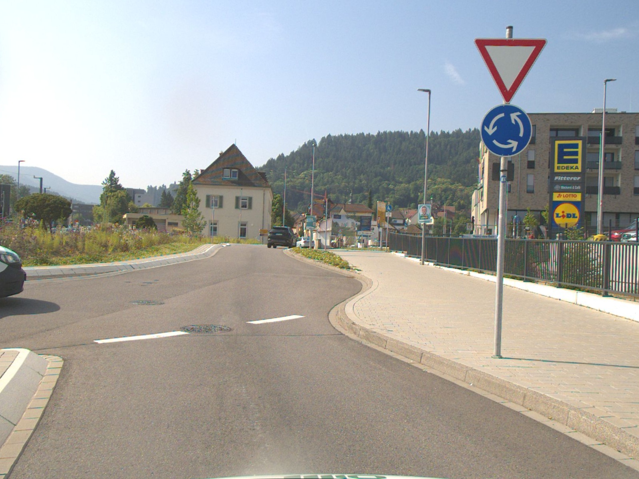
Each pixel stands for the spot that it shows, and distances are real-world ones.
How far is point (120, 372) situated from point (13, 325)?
388 centimetres

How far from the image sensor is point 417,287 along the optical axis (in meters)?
16.8

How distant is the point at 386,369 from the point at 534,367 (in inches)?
61.7

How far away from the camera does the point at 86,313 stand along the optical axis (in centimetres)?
1091

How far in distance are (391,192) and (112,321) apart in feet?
117

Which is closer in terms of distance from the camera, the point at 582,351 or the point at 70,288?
the point at 582,351

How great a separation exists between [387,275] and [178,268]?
6.78 meters

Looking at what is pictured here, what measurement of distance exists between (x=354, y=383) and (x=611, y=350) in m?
3.67

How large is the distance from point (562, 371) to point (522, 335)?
250 cm

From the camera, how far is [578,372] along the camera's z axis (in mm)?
6674

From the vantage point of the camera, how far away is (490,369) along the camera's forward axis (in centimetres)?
727

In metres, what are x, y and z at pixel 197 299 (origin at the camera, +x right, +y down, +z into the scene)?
(-2.55, 1.20, 13.38)

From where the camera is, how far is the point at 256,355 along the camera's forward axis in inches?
305

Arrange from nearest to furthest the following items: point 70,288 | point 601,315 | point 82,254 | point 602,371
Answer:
point 602,371 < point 601,315 < point 70,288 < point 82,254

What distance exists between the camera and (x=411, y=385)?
21.3 feet

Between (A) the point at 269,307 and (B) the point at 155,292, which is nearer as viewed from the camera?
(A) the point at 269,307

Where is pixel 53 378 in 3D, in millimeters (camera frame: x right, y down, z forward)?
(-2626, 1307, 6298)

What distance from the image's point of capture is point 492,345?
8246 millimetres

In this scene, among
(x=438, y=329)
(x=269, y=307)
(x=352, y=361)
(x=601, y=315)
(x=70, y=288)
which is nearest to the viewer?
(x=352, y=361)

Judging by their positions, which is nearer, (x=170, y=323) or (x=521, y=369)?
(x=521, y=369)

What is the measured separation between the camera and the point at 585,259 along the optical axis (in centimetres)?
1393

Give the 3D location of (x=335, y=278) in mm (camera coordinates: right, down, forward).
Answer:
(509, 1178, 20495)

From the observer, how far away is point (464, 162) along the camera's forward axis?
7.74 meters
